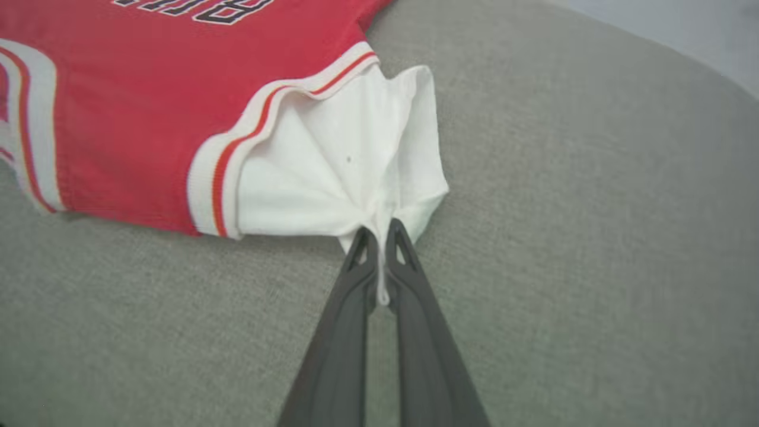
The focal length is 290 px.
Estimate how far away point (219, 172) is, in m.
0.123
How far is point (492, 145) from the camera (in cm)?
18.2
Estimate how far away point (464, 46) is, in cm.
23.3
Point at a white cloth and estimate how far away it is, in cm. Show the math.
Pixel: (344, 172)
Edges: (248, 156), (440, 161)
Size in the image = √((440 - 248)² + (161 - 156)²) = 192 px
Real size ≈ 9.4 cm
Distance = focal length × real size / size in the image = 290 × 9.4 / 192 = 14.2 cm
